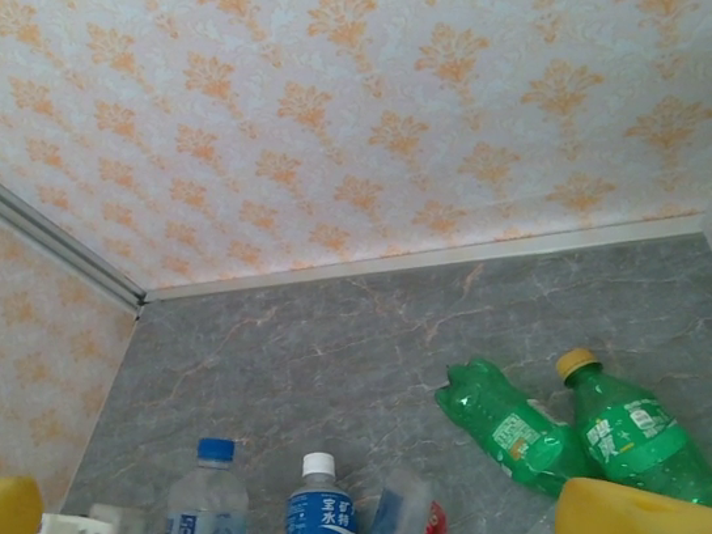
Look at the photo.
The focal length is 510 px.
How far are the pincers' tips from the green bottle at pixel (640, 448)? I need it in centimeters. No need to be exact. 35 cm
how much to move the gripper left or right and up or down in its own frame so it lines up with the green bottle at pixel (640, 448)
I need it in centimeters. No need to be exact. 23 cm to the right, then 16 cm down
